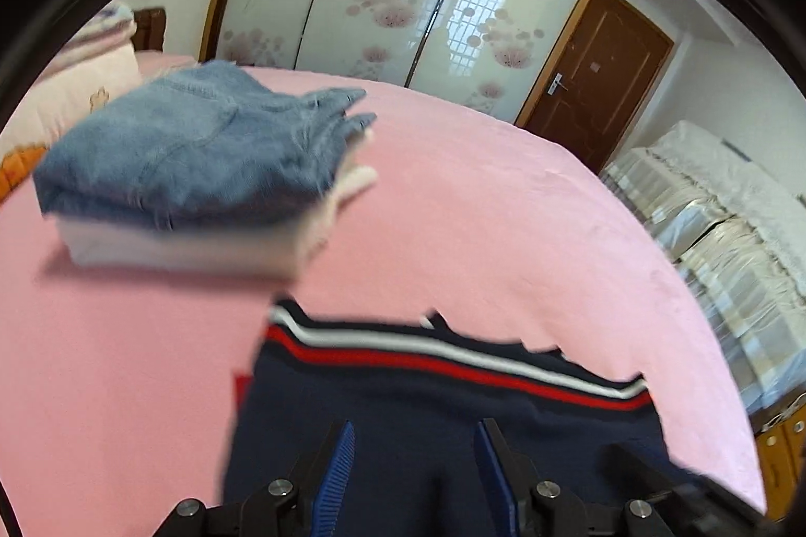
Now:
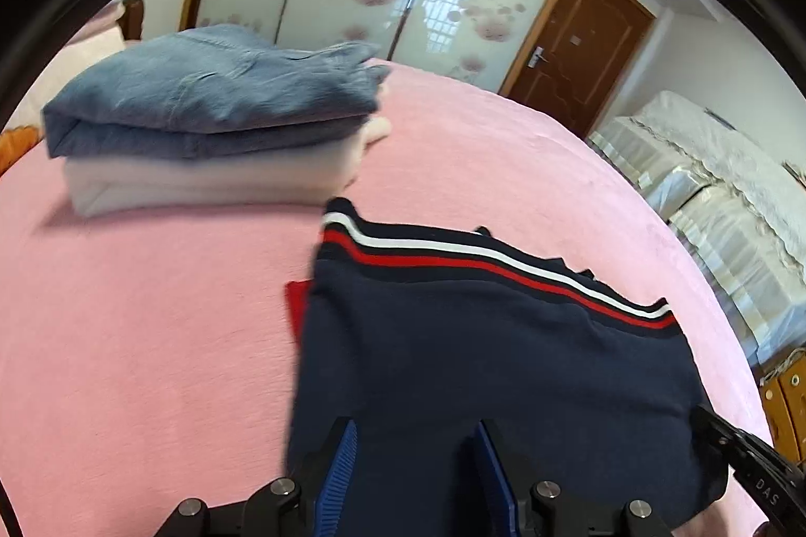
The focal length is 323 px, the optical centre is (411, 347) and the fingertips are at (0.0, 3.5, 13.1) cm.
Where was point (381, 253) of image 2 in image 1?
[320, 351]
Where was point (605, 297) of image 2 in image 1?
[569, 378]
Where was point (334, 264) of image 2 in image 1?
[273, 361]
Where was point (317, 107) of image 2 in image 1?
[260, 197]
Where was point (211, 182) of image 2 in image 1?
[183, 253]
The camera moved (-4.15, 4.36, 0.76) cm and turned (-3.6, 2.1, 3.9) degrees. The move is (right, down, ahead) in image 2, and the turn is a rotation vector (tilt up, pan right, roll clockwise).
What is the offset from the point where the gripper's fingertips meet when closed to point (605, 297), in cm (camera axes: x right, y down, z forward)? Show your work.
Match in image 1: (569, 378)
Lens distortion: too large to triangulate
Estimated depth ≈ 21.1 cm
Right of the camera ≈ 14.8 cm
Down from the camera ≈ -3.9 cm
Offset = (right, down, depth) - fingertips = (14.8, -3.9, 21.1) - (0.0, 3.5, 13.1) = (14.8, -7.4, 8.0) cm
Between the fingers? no
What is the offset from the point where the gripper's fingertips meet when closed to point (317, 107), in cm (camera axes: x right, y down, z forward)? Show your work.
Match in image 1: (260, 197)
Lens distortion: large, but it has little effect on this depth
With the camera's turn undone = (260, 197) rotated by (3.6, -2.1, -3.9) degrees = (229, 180)
Disparity in x = 229 - 317 = -88 px
Pixels from centre = 229 - 411 = -182 px
Depth = (focal length · move right - pixels from centre · move ahead) / disparity = (323 · (-4.15) - (-182) · 0.76) / (-88) = (-1340.45 - (-138.32)) / (-88) = -1202.13 / (-88) = 13.7 cm
Right of the camera ≈ -5.2 cm
Down from the camera ≈ -13.5 cm
Offset = (right, down, depth) - fingertips = (-5.2, -13.5, 13.7) - (0.0, 3.5, 13.1) = (-5.2, -17.0, 0.6) cm
Between the fingers? no
